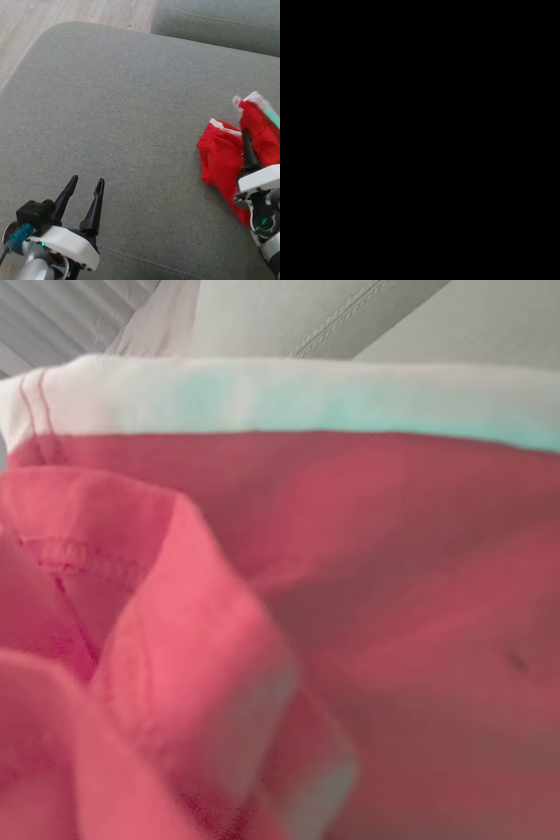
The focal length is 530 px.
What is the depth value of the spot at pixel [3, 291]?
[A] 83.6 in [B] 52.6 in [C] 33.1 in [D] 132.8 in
D
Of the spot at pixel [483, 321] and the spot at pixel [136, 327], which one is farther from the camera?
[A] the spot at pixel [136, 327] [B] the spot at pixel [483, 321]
A
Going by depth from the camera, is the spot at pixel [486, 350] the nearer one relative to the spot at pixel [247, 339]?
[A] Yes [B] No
A
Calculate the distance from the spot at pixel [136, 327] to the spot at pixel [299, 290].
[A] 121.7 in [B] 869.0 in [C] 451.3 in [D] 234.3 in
A
